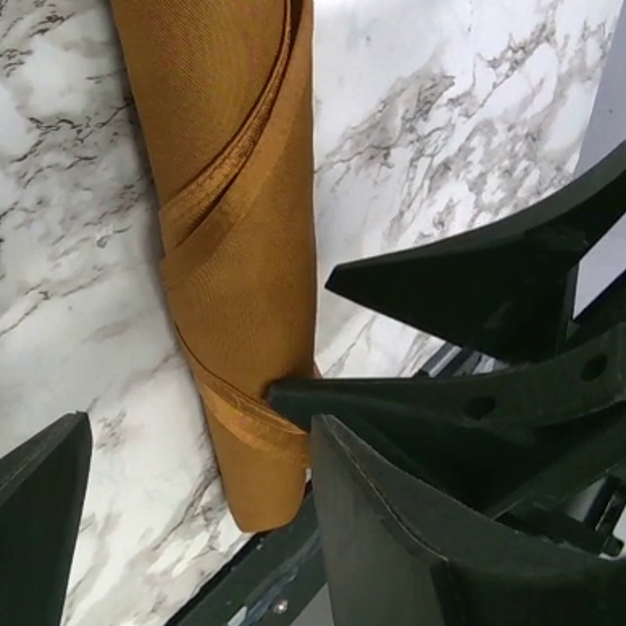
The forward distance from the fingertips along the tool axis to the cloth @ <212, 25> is eight centimetres.
